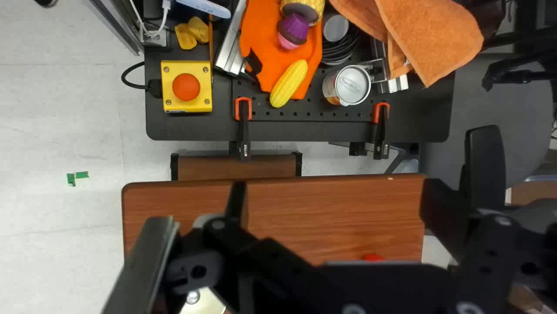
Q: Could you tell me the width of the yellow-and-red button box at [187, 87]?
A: 7.6 centimeters
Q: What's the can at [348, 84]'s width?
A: 8.5 centimeters
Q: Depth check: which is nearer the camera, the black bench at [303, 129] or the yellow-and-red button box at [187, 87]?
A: the yellow-and-red button box
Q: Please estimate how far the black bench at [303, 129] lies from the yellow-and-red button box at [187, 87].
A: 22.3 centimeters
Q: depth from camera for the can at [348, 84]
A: 53.9 centimeters
